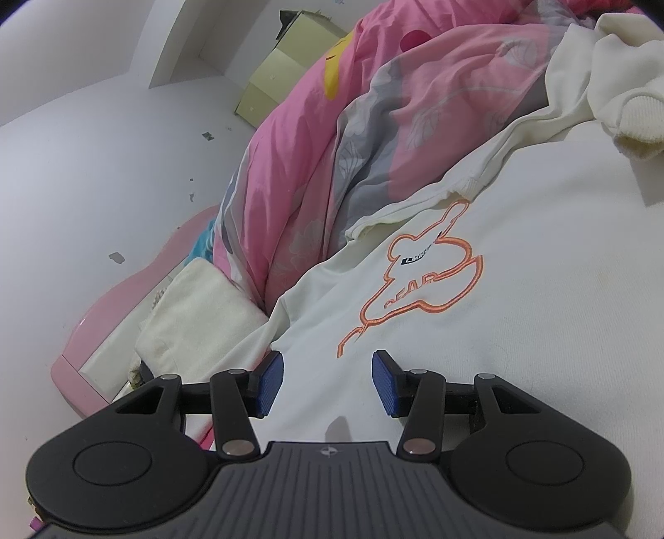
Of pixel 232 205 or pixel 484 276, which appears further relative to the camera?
pixel 232 205

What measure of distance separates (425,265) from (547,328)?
0.444 feet

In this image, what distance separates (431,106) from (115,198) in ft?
5.827

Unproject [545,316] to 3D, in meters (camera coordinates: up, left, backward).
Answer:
(-0.012, -0.079, -0.095)

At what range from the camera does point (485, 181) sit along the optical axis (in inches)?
9.36

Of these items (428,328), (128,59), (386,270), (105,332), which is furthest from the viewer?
(128,59)

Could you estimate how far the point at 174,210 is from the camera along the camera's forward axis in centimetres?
163.4

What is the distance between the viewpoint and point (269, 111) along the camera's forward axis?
7.260 feet

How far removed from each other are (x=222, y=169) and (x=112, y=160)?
0.804 meters

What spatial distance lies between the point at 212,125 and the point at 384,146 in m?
2.332

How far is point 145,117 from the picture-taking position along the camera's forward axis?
1.753 metres

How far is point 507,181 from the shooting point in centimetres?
19.9

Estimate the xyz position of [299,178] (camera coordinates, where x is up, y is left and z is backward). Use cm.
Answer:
(16.7, 5.1, -46.6)

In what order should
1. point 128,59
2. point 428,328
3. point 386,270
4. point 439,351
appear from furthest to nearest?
1. point 128,59
2. point 386,270
3. point 428,328
4. point 439,351

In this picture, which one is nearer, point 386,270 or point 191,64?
point 386,270

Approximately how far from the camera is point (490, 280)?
5.49 inches

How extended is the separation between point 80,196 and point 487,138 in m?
1.895

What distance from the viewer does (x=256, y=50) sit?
2.254 meters

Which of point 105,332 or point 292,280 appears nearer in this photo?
point 292,280

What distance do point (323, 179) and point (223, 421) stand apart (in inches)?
17.30

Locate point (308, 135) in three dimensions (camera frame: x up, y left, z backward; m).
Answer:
(0.225, 0.034, -0.429)

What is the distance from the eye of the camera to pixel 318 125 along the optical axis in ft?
1.376

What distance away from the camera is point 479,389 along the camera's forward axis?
79 millimetres
